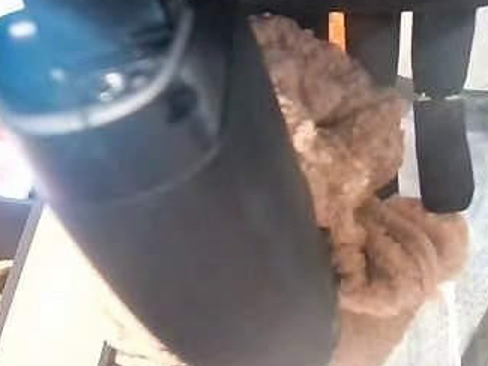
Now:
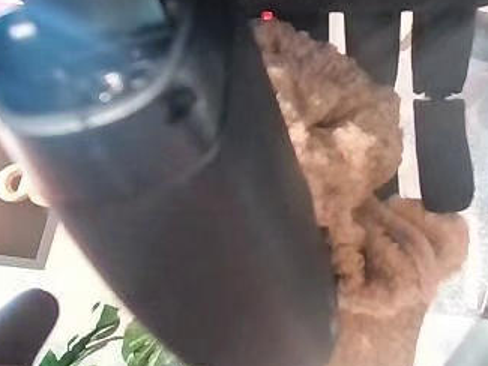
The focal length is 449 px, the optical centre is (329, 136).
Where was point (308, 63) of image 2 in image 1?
moved
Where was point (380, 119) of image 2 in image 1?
moved
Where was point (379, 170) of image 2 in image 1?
moved
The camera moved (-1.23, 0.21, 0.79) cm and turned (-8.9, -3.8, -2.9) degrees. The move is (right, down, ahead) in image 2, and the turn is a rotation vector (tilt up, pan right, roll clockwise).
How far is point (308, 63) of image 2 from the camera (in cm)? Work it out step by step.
In image 1: it moved, so can't triangulate
Estimated depth ≈ 9.5 cm
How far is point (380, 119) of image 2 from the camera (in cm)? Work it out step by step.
In image 1: it moved, so can't triangulate
Estimated depth ≈ 9.8 cm
